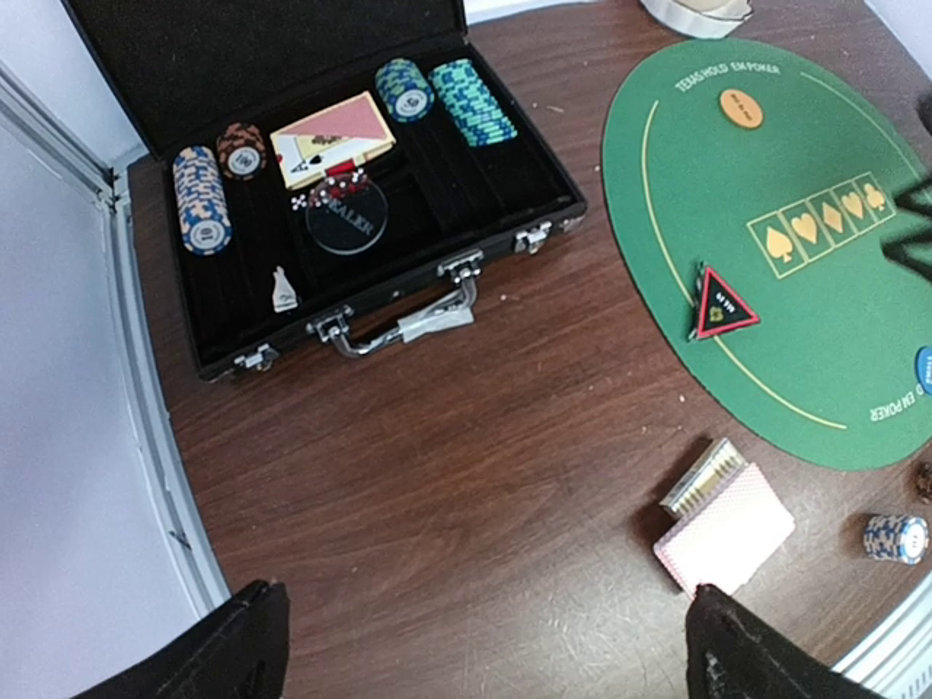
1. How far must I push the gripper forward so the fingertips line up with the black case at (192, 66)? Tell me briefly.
About 297 millimeters along the axis.
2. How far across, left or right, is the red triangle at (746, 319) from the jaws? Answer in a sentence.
My estimate is 206 millimeters to the right.
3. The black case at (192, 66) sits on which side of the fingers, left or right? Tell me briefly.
Looks like left.
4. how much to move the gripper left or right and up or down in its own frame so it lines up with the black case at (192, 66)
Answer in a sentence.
It's 230 millimeters to the left and 180 millimeters up in the gripper's frame.
